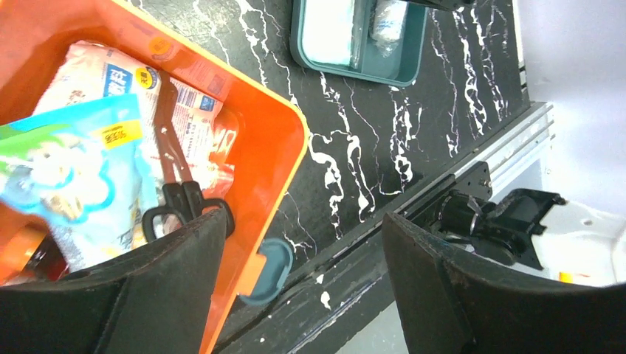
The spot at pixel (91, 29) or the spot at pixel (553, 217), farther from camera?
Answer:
The spot at pixel (553, 217).
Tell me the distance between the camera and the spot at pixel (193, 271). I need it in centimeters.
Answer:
11 cm.
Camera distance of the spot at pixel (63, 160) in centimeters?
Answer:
17 cm.
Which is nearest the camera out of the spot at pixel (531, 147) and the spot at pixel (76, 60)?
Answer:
The spot at pixel (76, 60).
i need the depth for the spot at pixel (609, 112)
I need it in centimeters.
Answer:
49 cm.
